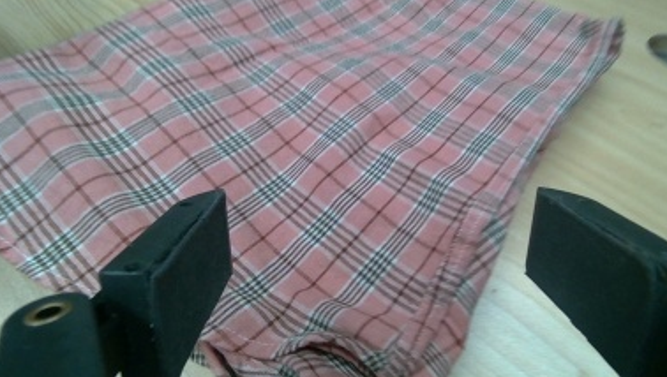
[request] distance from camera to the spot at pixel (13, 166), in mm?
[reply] 168
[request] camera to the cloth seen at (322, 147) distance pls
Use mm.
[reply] 207
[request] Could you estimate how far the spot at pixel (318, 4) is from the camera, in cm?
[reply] 28.2
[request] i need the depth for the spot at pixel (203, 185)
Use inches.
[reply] 7.2
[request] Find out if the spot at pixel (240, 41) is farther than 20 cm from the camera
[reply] yes
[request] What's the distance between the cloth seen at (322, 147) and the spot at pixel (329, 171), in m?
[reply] 0.016
